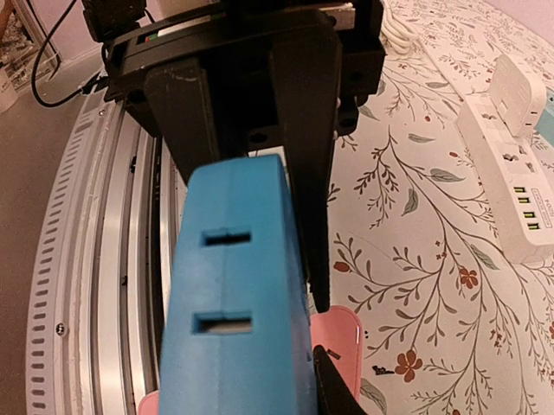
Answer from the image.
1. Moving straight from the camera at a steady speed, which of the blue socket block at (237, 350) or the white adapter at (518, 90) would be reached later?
the white adapter
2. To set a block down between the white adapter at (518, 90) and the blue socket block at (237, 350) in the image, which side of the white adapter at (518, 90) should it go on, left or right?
left
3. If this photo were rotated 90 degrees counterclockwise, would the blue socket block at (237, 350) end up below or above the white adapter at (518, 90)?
below
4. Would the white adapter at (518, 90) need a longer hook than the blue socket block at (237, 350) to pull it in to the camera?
yes
